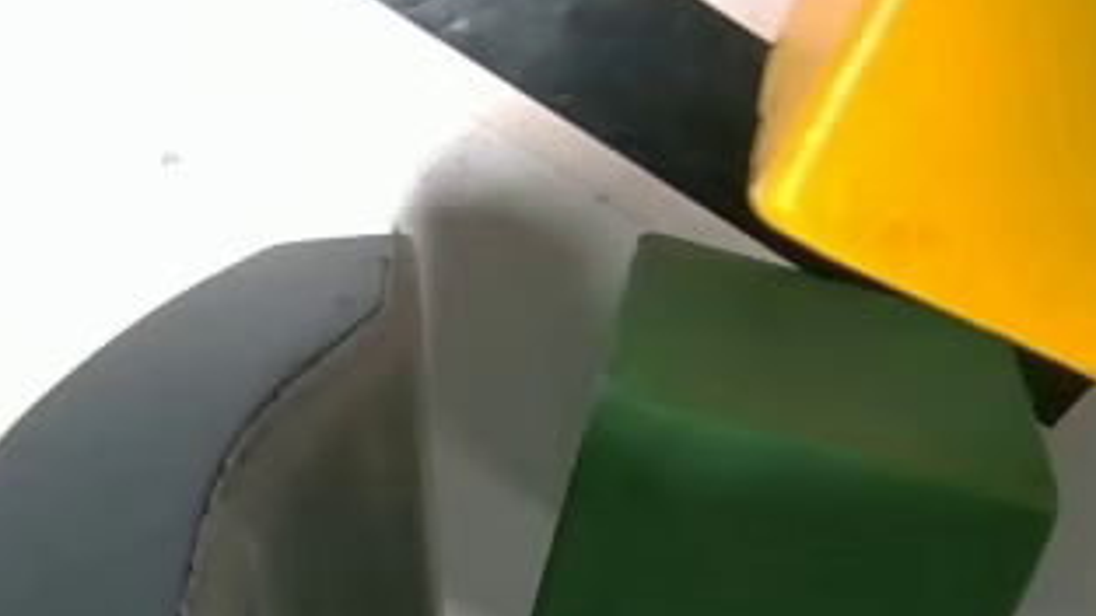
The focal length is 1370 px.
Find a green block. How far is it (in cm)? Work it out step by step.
Pixel: (807, 516)
Opposite edges: (571, 480), (1012, 607)
Size in the image = sqrt((1012 - 571)**2 + (607 - 480)**2) = 459 px
True size ~ 3.7 cm
Depth = focal length * true size / size in the image = 1370 * 3.7 / 459 = 11.0 cm
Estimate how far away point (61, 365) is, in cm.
17.9
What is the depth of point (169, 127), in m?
0.160
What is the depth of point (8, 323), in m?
0.178
